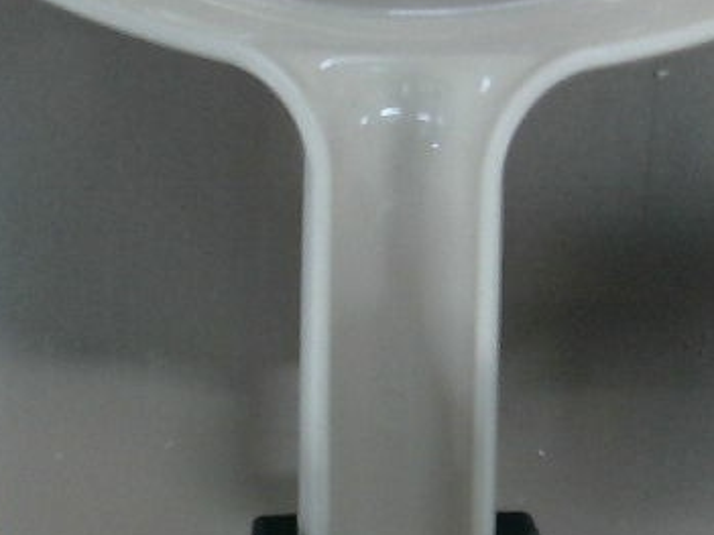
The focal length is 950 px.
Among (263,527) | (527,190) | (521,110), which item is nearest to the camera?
(263,527)

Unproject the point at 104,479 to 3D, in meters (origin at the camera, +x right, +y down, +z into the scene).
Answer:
(-0.061, 0.051, 0.227)

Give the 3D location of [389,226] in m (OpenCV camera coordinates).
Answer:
(0.006, -0.007, 0.163)

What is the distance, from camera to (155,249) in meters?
0.216

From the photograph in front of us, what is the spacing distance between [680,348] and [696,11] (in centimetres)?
7.5

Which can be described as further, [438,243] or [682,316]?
[682,316]

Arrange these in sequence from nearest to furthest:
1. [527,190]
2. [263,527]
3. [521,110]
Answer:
[263,527], [521,110], [527,190]

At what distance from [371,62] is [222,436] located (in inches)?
4.03

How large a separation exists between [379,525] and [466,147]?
0.066 m

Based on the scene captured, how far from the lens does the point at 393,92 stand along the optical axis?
0.536 feet

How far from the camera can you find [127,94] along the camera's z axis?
209 millimetres

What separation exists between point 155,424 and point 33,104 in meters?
0.078

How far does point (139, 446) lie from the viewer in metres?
0.225

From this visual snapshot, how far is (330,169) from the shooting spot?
0.533 feet

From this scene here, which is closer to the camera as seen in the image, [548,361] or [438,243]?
[438,243]

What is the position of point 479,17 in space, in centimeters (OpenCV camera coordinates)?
(2.4, -4.9, 19.1)

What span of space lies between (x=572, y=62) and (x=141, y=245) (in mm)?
101

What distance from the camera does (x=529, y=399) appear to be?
0.224m

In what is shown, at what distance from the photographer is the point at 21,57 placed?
8.17 inches

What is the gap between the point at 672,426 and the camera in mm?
225

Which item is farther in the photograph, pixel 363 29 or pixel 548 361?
pixel 548 361

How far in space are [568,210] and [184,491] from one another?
4.42 inches

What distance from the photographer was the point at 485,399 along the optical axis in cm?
16.0
